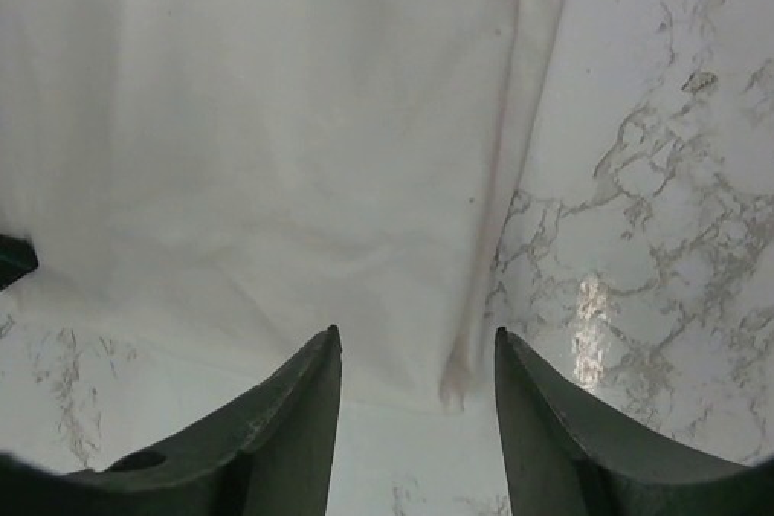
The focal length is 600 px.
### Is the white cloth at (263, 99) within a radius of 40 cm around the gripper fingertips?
Yes

